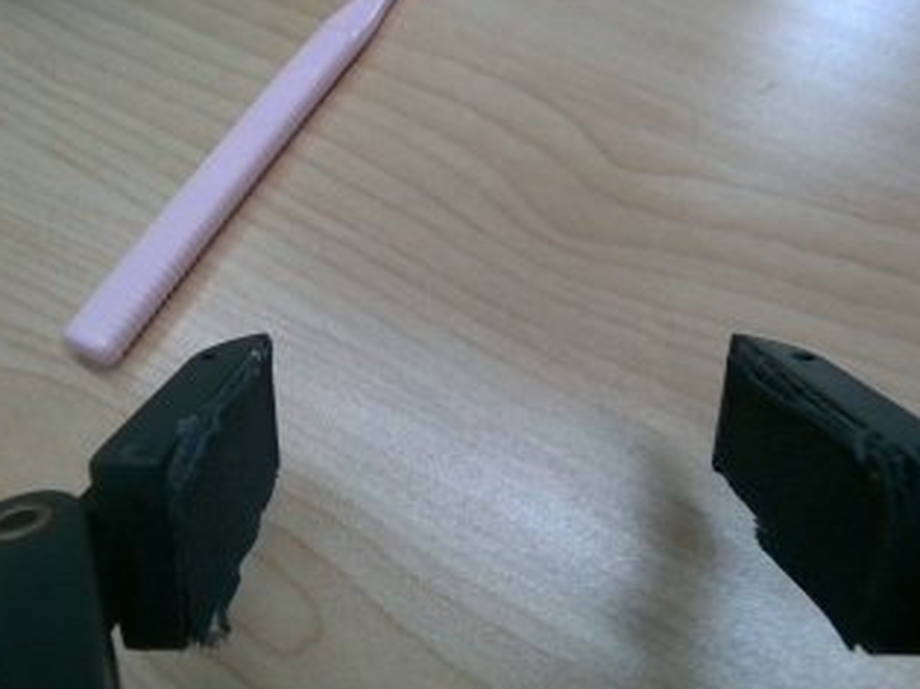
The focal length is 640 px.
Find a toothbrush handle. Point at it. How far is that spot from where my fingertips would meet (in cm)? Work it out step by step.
Where the fingertips would meet: at (491, 373), depth ≈ 11.2 cm
Toothbrush handle: at (247, 148), depth ≈ 14.9 cm
Ahead = object depth - fingertip depth = 14.9 - 11.2 = 3.7 cm
Right of the fingertips ≈ -5.4 cm
Down from the fingertips ≈ -5.1 cm
Total distance = √(ahead² + right² + down²) = √(3.7² + (-5.4)² + (-5.1)²) = 8.3 cm
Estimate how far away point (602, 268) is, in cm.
13.8
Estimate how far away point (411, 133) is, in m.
0.159
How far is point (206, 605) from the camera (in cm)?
6.9
